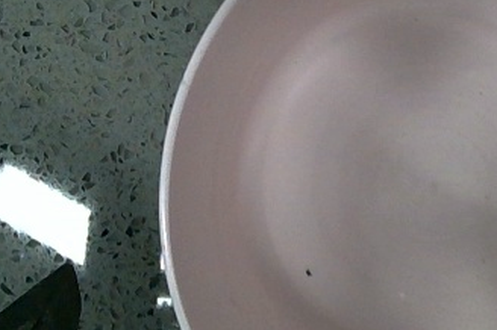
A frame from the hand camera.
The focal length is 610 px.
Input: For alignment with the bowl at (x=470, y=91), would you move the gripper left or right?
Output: right
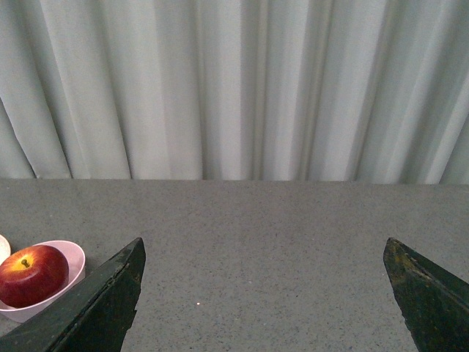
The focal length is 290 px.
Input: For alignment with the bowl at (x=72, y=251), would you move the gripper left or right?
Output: left
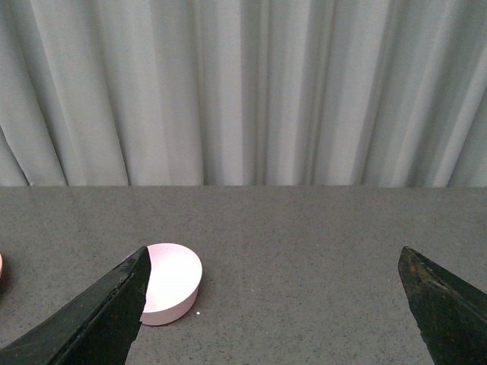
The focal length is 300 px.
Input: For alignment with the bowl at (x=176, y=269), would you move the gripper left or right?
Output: left
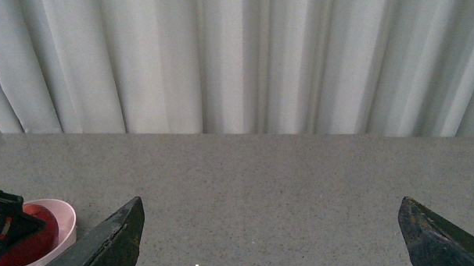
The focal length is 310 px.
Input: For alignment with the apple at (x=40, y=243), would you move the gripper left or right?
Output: left
